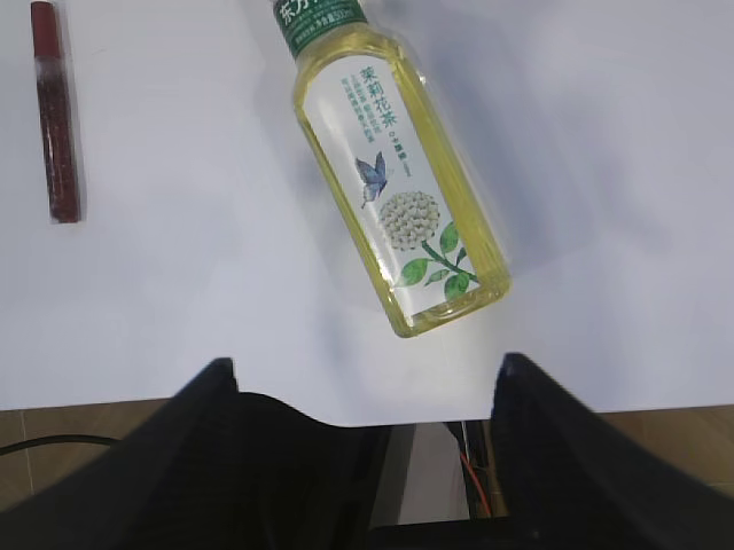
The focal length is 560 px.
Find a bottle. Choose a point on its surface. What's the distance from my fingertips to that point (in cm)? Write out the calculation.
Where the fingertips would meet: pixel (363, 371), depth ≈ 12.1 cm
Bottle: pixel (393, 171), depth ≈ 24.5 cm
Ahead = object depth - fingertip depth = 24.5 - 12.1 = 12.4 cm
Right of the fingertips ≈ 1.2 cm
Down from the fingertips ≈ -6.1 cm
Distance = sqrt(ahead^2 + right^2 + down^2) = sqrt(12.4^2 + 1.2^2 + (-6.1)^2) = 13.9 cm
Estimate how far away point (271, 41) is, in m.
0.32
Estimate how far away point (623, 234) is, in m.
0.29
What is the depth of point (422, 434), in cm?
82.9
